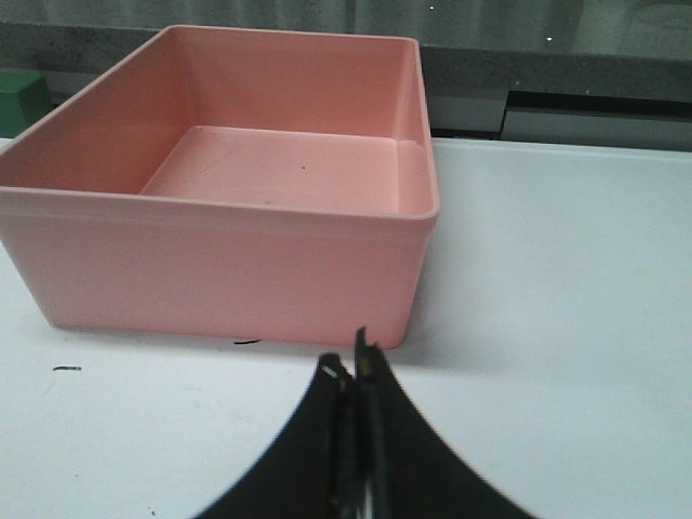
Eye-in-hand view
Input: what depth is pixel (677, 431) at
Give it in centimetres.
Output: Its depth is about 28 cm.
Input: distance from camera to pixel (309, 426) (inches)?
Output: I'd say 3 in.
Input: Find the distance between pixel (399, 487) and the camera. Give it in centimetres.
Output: Close to 7 cm.
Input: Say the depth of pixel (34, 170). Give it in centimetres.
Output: About 31 cm from the camera.
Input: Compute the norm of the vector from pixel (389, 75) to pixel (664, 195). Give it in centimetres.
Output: Roughly 27 cm.
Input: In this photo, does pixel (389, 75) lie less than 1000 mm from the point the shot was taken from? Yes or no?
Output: yes
